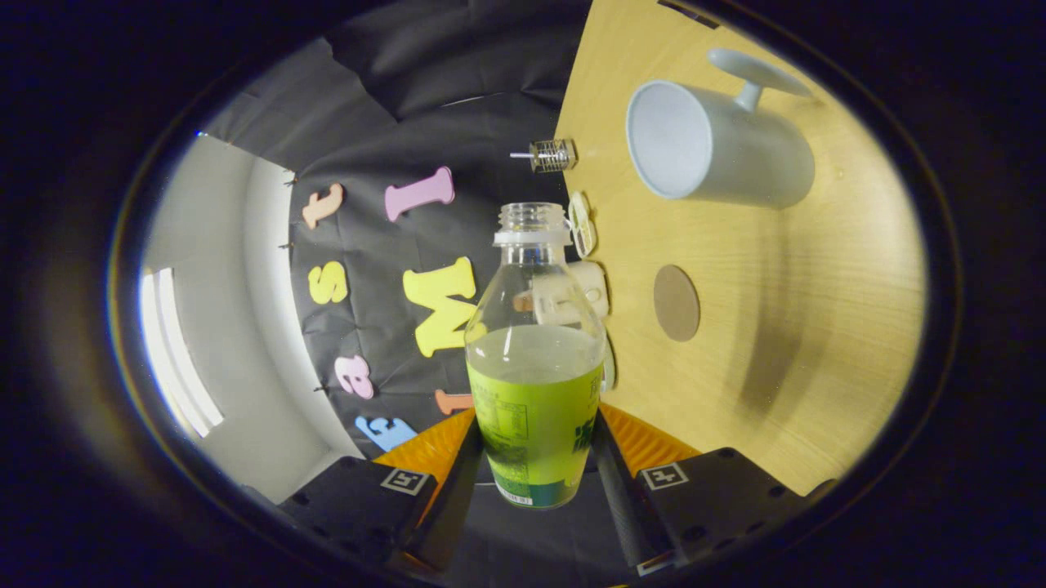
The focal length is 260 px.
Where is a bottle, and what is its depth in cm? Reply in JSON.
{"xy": [535, 336], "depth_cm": 9.8}
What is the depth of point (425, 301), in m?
0.887
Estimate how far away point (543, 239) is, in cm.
10.4
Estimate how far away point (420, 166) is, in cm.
77.0
